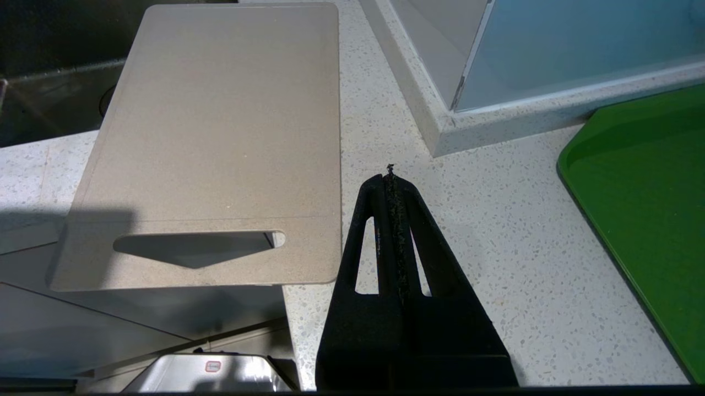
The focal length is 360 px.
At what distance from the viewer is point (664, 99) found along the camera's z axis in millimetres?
361

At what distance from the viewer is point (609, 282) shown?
294mm

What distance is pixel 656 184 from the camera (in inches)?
13.48

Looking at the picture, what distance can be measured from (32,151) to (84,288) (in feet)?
0.600

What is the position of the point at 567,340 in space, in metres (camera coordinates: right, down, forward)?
(0.164, 0.110, 0.273)

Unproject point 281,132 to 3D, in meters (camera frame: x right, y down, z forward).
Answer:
(-0.077, -0.070, 0.373)

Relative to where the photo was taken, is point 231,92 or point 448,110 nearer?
point 448,110

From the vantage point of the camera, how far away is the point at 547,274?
0.299 meters

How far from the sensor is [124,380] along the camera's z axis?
3.626 feet

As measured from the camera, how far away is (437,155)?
1.169 feet

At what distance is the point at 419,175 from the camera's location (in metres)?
0.349

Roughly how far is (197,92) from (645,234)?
47.3 centimetres

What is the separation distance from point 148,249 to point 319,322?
16.6 cm

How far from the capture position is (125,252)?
31.3 centimetres

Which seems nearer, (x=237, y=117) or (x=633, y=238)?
(x=633, y=238)

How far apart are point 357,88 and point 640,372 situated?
0.360 m

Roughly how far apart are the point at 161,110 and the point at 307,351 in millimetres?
299

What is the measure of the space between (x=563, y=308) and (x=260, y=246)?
259 millimetres

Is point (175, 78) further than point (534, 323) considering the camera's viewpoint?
Yes

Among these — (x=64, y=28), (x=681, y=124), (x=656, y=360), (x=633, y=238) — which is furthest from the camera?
(x=64, y=28)

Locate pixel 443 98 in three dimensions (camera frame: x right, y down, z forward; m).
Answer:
(0.082, -0.094, 0.332)

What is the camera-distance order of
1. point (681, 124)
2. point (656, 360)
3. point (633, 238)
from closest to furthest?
point (656, 360) < point (633, 238) < point (681, 124)

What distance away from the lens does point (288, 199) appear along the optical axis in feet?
1.100
